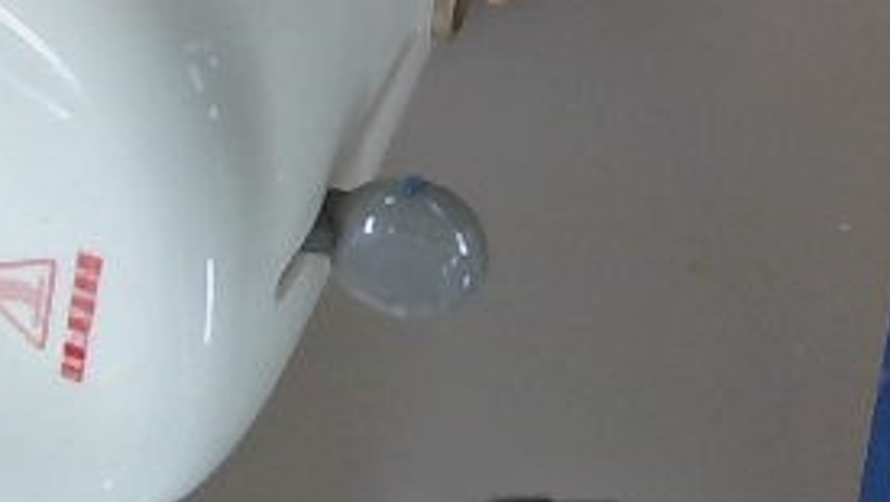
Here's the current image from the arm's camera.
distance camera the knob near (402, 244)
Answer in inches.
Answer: 9in or so.
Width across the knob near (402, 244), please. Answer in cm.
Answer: Something like 2cm.
